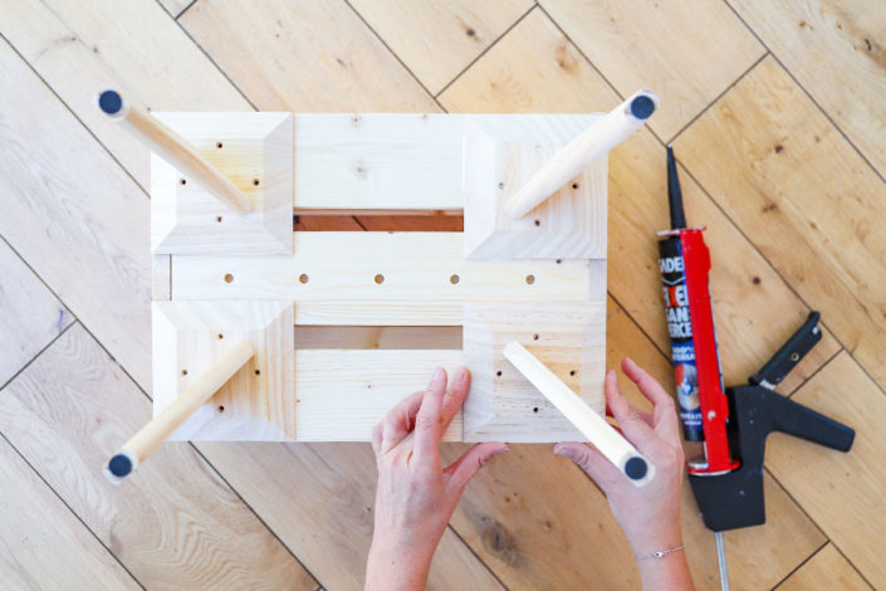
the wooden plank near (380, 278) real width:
0.071 m
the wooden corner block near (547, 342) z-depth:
0.572 m
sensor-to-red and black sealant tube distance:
0.656 m
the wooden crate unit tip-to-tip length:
0.354 m
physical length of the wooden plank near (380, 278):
0.333 m
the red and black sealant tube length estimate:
0.298 m
